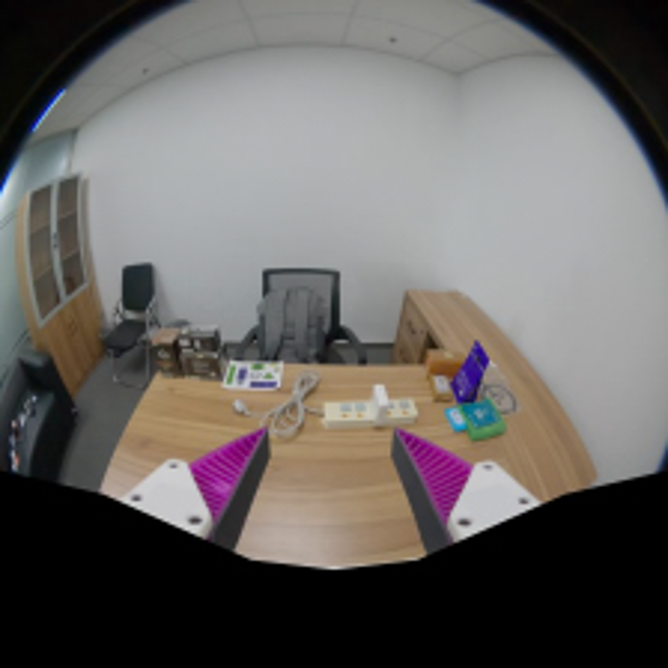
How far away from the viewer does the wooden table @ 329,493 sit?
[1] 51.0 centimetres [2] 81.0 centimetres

[1]

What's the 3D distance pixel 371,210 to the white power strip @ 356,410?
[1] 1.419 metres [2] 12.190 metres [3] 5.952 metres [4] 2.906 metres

[1]

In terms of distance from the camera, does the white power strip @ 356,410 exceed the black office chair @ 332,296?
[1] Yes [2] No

[2]

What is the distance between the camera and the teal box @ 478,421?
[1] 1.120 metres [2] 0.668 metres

[2]

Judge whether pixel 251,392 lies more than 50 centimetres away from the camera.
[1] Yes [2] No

[1]

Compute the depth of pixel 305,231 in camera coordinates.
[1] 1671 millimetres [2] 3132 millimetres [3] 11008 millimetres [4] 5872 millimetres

[1]

